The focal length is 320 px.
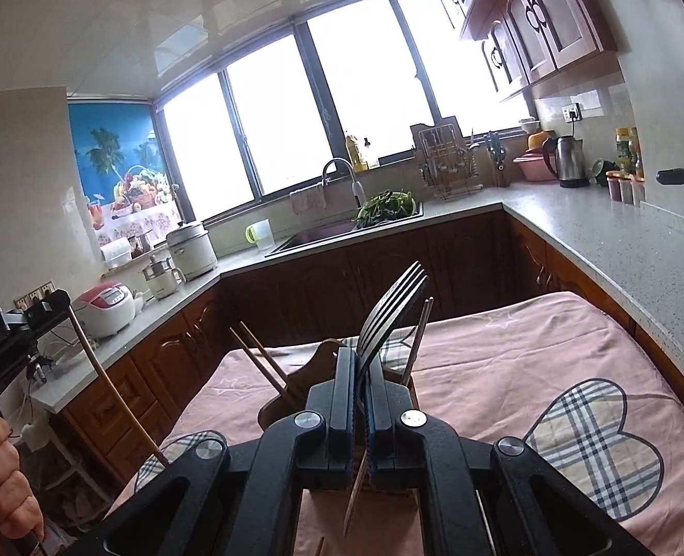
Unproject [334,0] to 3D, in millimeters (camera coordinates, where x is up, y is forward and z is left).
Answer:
(1842, 1517, 75)

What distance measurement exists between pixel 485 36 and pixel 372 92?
0.82m

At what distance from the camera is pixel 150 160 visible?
6.613 ft

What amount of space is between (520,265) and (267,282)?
116.1cm

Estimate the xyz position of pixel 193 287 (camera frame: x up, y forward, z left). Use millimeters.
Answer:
(-49, 1502, 757)

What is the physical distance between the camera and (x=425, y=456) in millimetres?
65

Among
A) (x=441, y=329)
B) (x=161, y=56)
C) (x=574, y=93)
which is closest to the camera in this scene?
(x=441, y=329)

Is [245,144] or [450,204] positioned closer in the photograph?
[450,204]

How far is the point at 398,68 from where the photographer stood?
1696 mm

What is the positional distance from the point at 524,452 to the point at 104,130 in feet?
8.22

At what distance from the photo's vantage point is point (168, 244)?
1657 mm

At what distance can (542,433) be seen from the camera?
0.931ft

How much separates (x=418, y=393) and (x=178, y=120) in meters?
2.67

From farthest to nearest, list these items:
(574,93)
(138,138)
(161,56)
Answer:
(138,138), (161,56), (574,93)

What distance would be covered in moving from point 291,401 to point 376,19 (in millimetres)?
2246

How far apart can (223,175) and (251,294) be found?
1147 mm

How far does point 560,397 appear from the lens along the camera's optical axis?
0.32 meters

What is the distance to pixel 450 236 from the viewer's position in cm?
127.4

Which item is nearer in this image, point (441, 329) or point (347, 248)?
point (441, 329)

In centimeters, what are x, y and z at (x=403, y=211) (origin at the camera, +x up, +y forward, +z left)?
(31.8, 147.9, -29.0)

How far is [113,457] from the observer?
0.78 metres

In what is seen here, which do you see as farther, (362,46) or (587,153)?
(362,46)

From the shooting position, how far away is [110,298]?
1.11 m
